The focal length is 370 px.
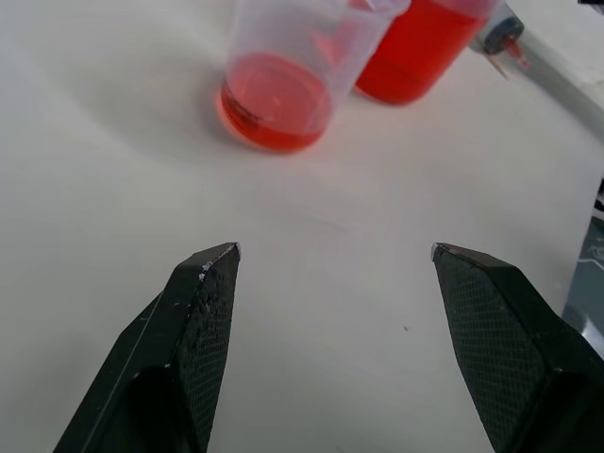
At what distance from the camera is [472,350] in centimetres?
8.1

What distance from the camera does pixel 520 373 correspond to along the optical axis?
6.3cm

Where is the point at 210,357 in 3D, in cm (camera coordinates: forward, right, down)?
(7.4, -1.8, 2.6)

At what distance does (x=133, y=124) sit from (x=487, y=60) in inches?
13.78

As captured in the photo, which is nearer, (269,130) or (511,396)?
(511,396)

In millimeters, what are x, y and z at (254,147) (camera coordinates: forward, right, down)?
(209, -27, -45)

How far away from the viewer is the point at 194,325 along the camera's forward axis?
2.60 inches

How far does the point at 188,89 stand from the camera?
0.211 metres

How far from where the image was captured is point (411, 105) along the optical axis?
0.285 m

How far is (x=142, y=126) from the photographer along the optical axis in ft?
0.621

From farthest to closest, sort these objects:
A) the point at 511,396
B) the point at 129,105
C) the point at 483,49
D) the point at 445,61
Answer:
the point at 483,49 → the point at 445,61 → the point at 129,105 → the point at 511,396

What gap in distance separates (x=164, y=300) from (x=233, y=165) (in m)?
0.139

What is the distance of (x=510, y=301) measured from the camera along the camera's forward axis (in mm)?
67

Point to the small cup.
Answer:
(282, 75)

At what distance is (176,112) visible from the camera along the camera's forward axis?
0.201 metres

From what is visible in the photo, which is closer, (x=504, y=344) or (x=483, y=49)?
(x=504, y=344)

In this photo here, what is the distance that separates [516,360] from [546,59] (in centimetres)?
48.9
